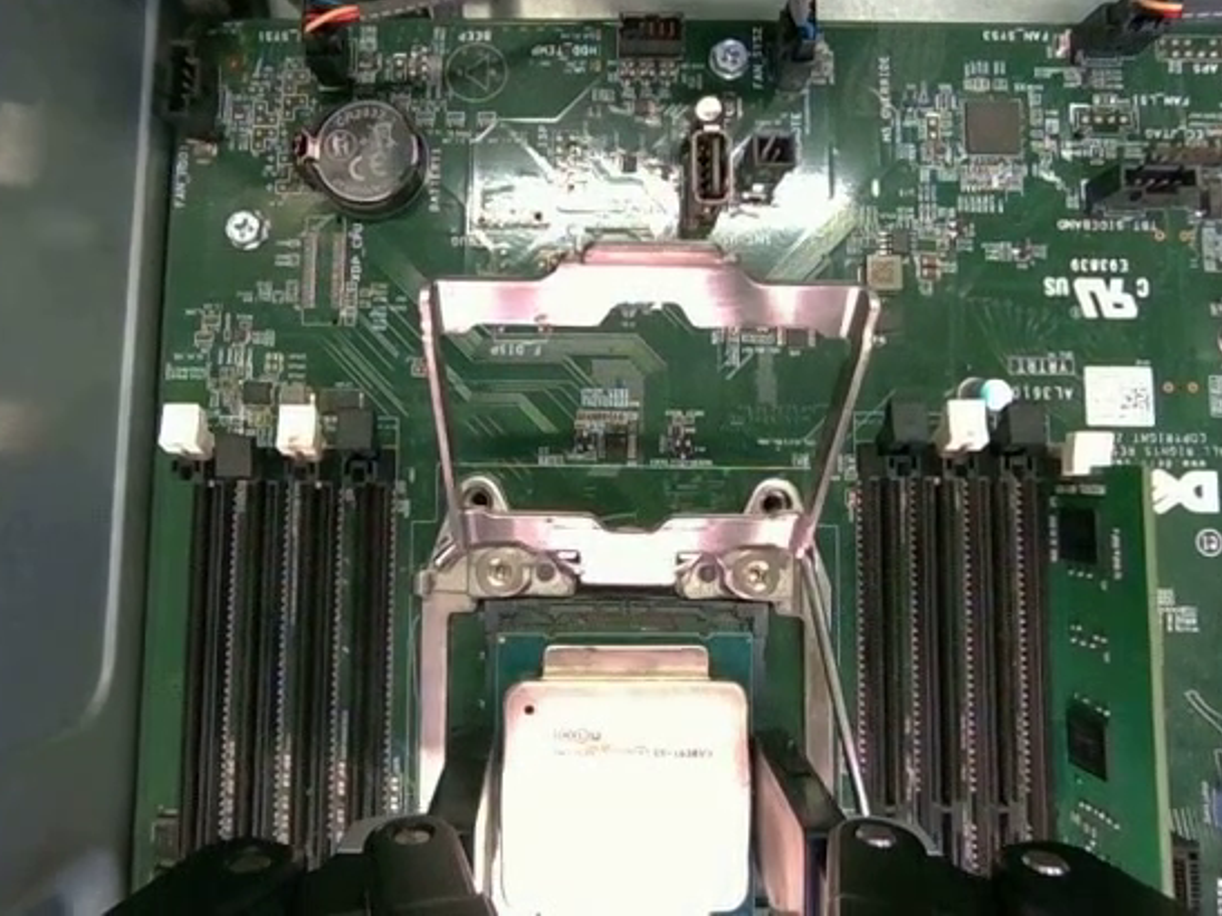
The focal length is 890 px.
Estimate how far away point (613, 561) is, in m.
0.160
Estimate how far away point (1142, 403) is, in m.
0.168
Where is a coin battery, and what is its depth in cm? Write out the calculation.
Position in the image: (369, 153)
Endpoints: (325, 116), (410, 201)
Size in pixels = √((410 − 325)² + (201 − 116)²) = 120 px
Real size ≈ 2.3 cm
Depth = focal length × real size ÷ size in pixels = 890 × 2.3 ÷ 120 = 17.1 cm
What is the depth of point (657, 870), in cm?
14.7
